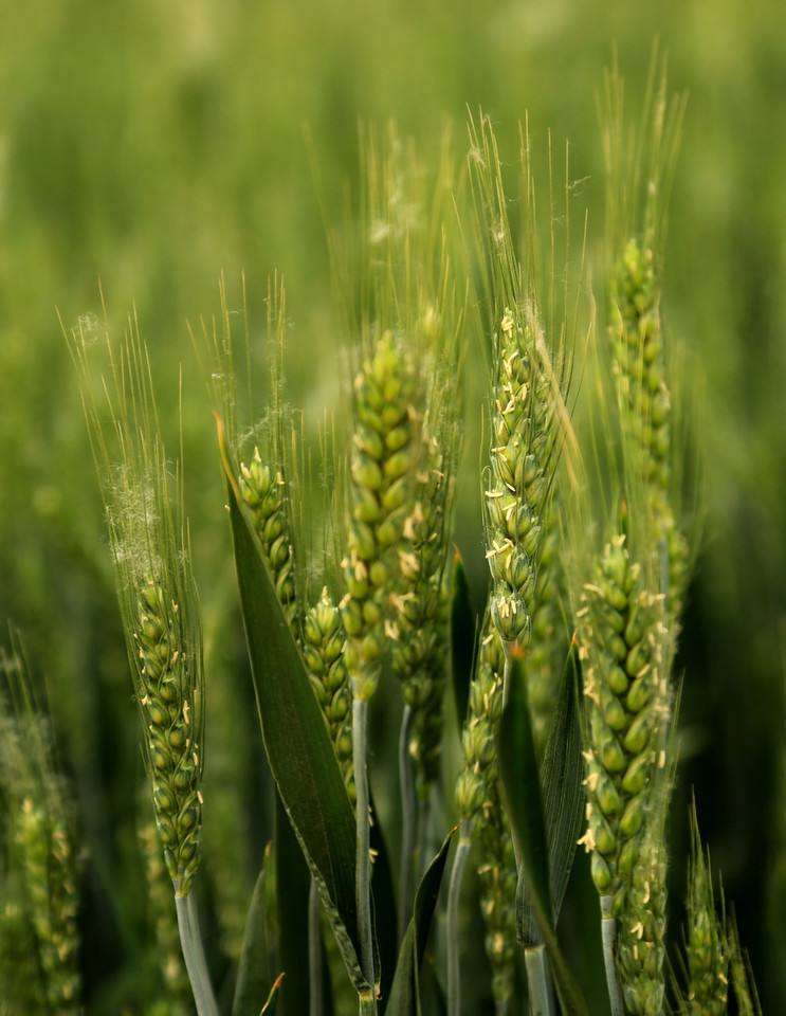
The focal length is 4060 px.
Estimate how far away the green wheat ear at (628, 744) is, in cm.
104.4
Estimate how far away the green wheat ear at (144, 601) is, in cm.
105.8
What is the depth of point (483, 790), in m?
1.078
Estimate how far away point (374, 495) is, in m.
1.030
